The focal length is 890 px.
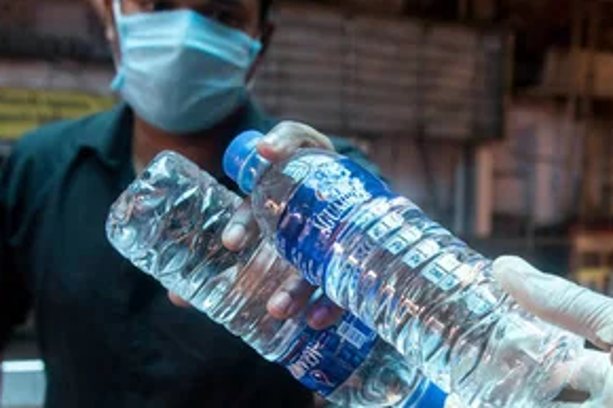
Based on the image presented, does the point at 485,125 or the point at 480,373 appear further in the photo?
the point at 485,125

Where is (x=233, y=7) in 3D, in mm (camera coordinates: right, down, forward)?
(-130, -362, 1736)

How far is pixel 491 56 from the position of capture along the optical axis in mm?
12733

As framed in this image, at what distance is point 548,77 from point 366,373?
1250 cm

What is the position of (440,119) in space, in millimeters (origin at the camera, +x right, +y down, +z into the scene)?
(1876, -1176, 12484)

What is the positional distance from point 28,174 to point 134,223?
23 cm

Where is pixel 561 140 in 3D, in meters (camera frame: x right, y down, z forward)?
(3.98, -1.01, 13.76)

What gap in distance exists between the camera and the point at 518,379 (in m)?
1.37

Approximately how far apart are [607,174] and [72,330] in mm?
13382

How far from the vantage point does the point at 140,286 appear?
59.5 inches

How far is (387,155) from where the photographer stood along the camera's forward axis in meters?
12.6

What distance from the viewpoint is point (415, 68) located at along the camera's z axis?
12.4 metres

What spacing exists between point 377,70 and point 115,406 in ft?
35.9

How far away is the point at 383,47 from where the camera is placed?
12151 millimetres

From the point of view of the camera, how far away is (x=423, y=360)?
1.56 metres

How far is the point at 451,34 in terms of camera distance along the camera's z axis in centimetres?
1246

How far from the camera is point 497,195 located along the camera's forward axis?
13.3m

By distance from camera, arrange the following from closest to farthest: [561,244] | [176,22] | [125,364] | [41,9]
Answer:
[125,364] → [176,22] → [41,9] → [561,244]

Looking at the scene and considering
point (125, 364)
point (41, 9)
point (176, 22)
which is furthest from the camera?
point (41, 9)

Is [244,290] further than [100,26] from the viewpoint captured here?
No

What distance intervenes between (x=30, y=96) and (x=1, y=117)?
1.31 feet

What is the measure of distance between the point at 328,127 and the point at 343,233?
10.5 meters
